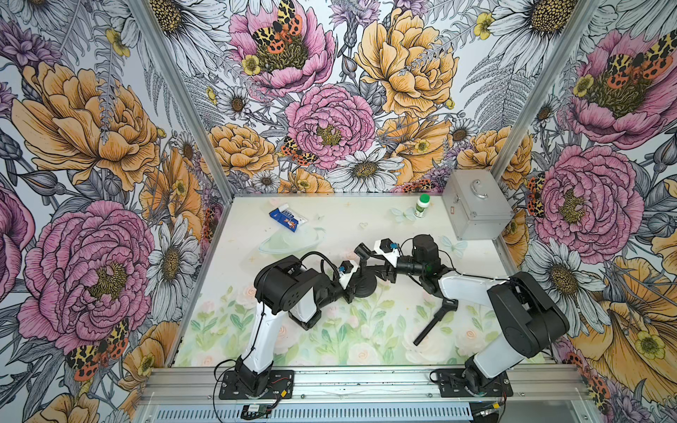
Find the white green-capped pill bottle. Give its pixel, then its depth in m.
(423, 202), 1.096 m
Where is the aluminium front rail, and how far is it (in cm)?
(313, 382), 77.4 cm
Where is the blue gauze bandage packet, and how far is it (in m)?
(292, 220), 1.097 m
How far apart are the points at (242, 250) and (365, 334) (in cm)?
56.7
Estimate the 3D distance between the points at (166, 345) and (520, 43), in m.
1.439
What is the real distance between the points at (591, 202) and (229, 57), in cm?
113.7
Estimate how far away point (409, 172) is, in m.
1.181
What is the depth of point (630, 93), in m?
0.630
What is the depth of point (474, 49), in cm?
81.9
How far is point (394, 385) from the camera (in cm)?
76.9
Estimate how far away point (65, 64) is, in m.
0.539
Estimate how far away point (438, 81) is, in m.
0.888
